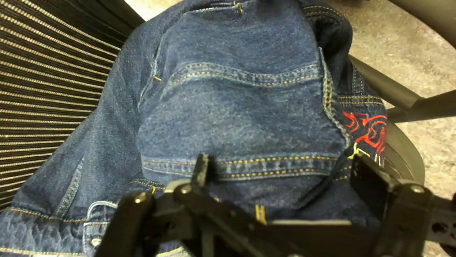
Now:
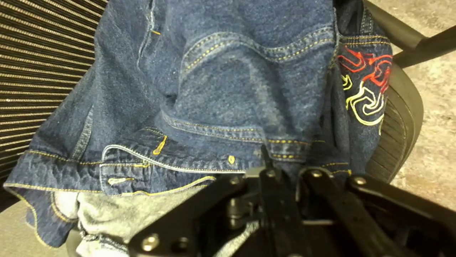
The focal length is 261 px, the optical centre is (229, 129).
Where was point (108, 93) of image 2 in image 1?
[101, 147]
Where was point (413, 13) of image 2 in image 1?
[408, 59]
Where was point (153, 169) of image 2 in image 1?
hidden
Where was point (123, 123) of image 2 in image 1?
[113, 177]
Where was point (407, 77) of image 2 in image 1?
[404, 135]
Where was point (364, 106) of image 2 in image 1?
hidden
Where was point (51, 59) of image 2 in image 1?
[42, 115]
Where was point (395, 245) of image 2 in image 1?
on the gripper
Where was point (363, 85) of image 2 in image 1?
[357, 146]
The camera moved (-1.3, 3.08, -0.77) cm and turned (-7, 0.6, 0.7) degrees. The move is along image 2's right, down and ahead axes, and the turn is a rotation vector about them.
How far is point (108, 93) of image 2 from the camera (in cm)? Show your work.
Same point in image 1: (101, 147)
Lens distortion: small
With the camera's turn undone = (101, 147) rotated by (7, -0.6, -0.7) degrees = (98, 117)
Disparity in y = 117 - 93 = 24 px
Pixels from centre = 117 - 129 = -12 px
Depth = (focal length * move down - pixels from centre * move ahead) / disparity = (261 * 3.08 - (-12) * (-0.77)) / 24 = (803.88 - 9.24) / 24 = 794.64 / 24 = 33.1 cm
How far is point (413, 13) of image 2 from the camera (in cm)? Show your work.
Same point in image 1: (408, 59)
Lens distortion: small
With the camera's turn undone = (408, 59) rotated by (7, -0.6, -0.7) degrees = (410, 22)
Disparity in y = 22 - 13 = 9 px, too small to triangulate
Depth ~ 74.5 cm
